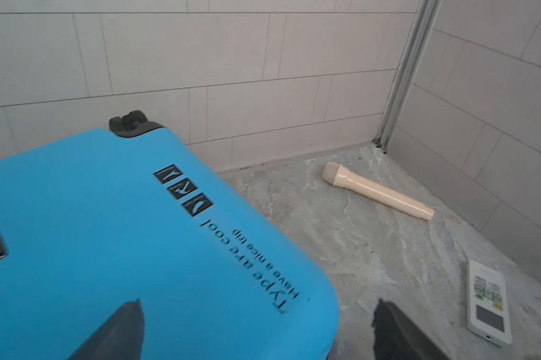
Question: Moving the white remote control which way, left or right, would make it more off-centre in the picture? Answer in JSON.
Answer: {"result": "right"}

Question: To centre the white remote control, which direction would be counterproductive to pan, left or right? Answer in JSON.
Answer: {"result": "left"}

